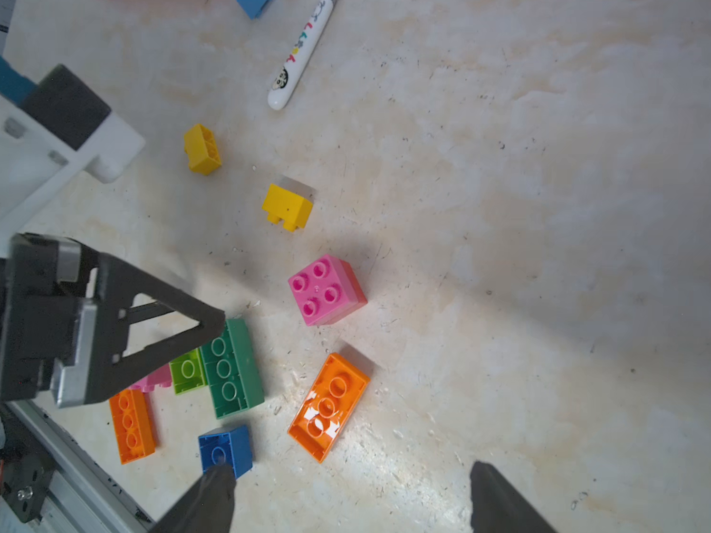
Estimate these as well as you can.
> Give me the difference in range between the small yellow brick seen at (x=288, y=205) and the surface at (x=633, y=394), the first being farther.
3 in
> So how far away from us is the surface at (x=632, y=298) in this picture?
7 in
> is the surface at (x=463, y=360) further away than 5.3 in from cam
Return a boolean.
true
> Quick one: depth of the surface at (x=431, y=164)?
9 in
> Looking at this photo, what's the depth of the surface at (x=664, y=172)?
7 in
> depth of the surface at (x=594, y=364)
7 in
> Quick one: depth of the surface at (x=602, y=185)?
7 in
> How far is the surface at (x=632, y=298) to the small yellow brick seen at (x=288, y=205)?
8 in
